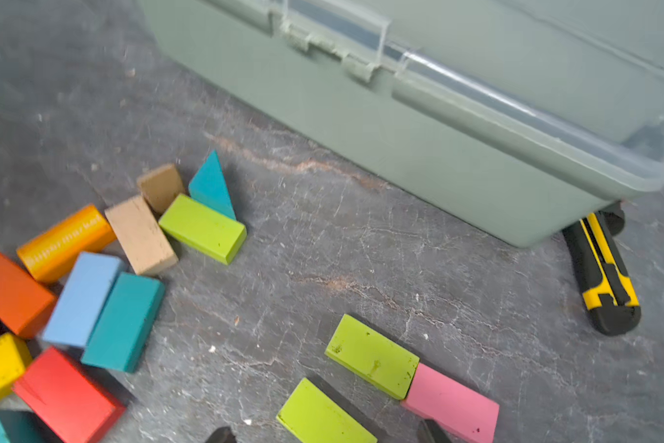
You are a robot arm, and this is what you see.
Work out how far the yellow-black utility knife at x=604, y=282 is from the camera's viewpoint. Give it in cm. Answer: 27.0 cm.
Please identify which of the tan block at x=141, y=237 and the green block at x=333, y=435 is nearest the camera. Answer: The green block.
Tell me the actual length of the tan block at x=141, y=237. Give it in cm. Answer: 6.3 cm.
